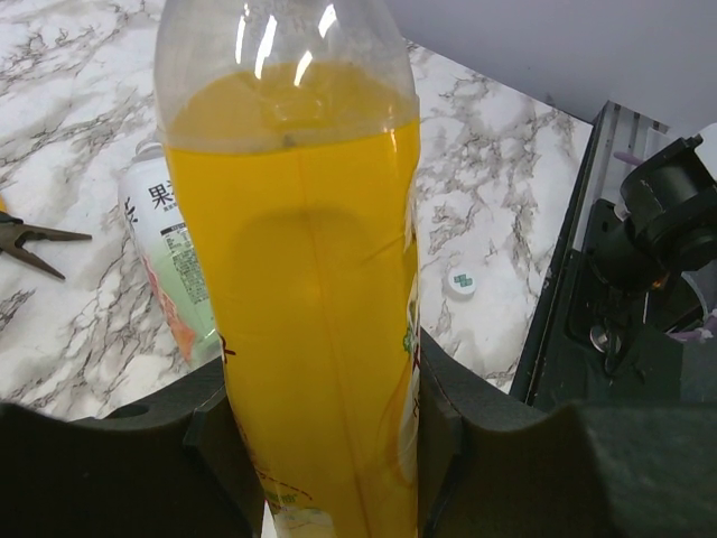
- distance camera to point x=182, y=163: 2.5 in
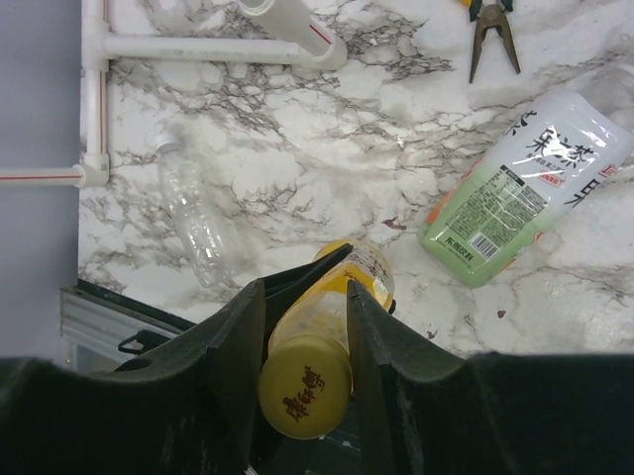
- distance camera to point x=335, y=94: 17.4 in
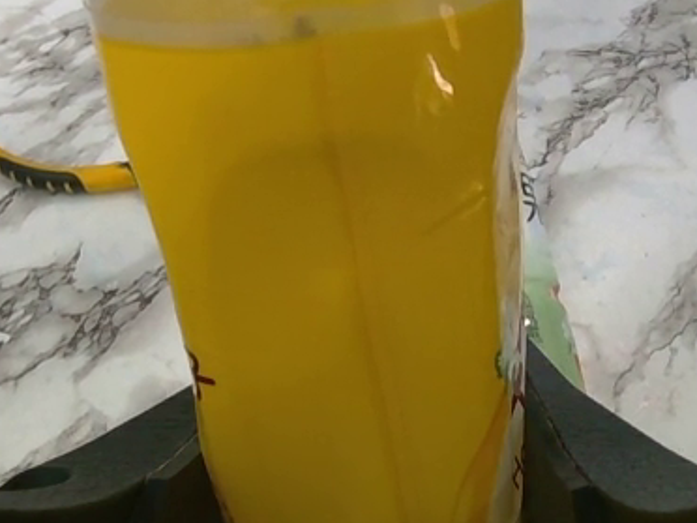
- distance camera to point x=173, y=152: 2.7 in
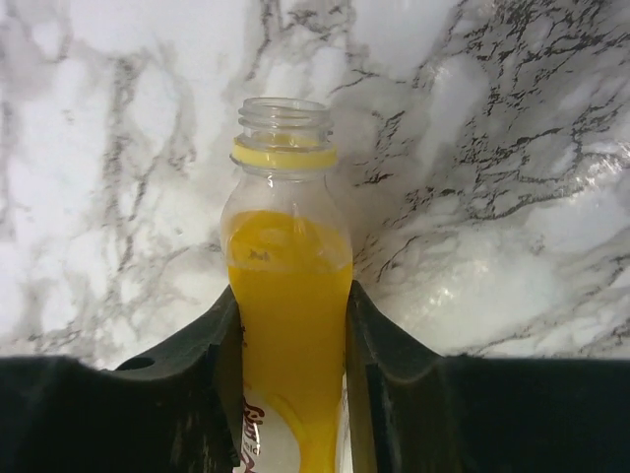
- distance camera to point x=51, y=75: 7.7 in
